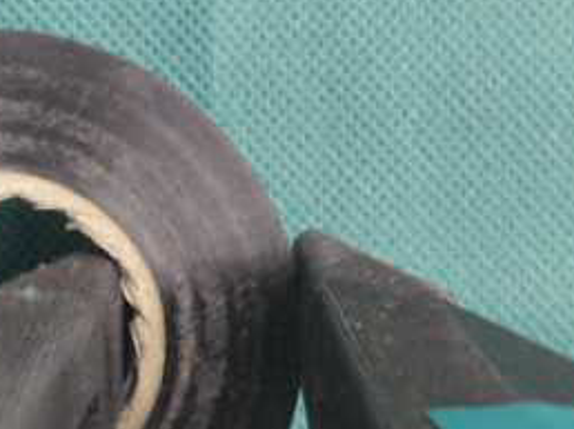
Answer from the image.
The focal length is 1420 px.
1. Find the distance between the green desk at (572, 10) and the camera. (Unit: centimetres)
17.3 centimetres
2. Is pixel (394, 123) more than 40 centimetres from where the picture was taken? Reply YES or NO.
NO
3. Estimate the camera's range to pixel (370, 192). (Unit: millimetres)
173 millimetres
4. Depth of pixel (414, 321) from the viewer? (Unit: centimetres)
12.3 centimetres
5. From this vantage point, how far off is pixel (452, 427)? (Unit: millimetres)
93 millimetres
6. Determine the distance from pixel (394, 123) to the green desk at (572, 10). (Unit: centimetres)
2.5 centimetres
